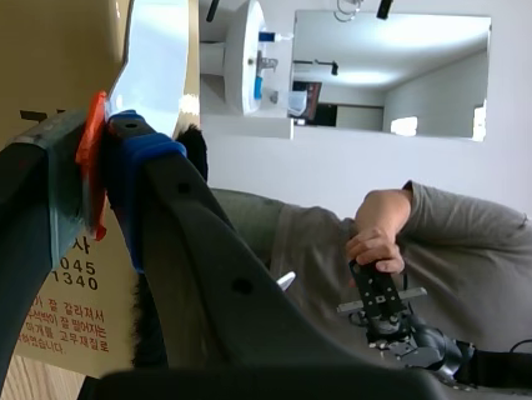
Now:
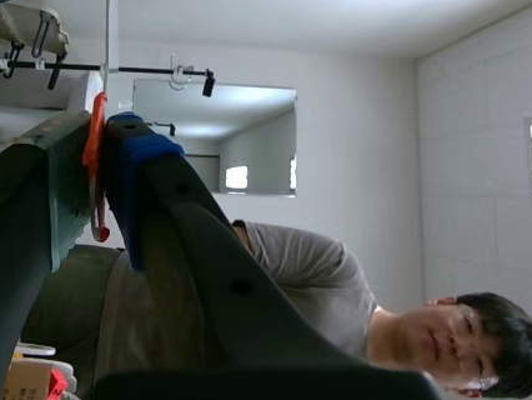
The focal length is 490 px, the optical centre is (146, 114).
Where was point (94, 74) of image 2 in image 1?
[254, 2]
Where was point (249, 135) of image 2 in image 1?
[424, 81]
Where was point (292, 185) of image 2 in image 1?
[477, 137]
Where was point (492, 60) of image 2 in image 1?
out of view
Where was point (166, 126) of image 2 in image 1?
[328, 65]
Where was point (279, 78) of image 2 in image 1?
[468, 8]
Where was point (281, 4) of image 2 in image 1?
out of view
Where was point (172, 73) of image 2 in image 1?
out of view
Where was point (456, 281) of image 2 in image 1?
out of view
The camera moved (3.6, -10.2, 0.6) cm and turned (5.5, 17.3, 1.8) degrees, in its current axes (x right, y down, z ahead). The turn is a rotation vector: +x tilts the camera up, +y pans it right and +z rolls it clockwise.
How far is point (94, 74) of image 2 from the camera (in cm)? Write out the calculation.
Match in image 1: (254, 2)
Lens distortion: small
Corrected for the turn = (254, 2) rotated by (-5.5, -17.3, -1.8) degrees = (101, 52)
Parallax in y = 52 − 74 = -22 px
Pixels from centre = 52 − 114 = -62 px
Depth = (focal length × move down − pixels from centre × move ahead) / parallax = (490 × (-10.2) − (-62) × 0.6) / (-22) = (-4998 − (-37.2)) / (-22) = -4960.8 / (-22) = 225.5 cm
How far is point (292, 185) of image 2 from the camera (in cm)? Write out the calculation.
Match in image 1: (477, 137)
Lens distortion: too large to triangulate
Depth ≈ 258.1 cm
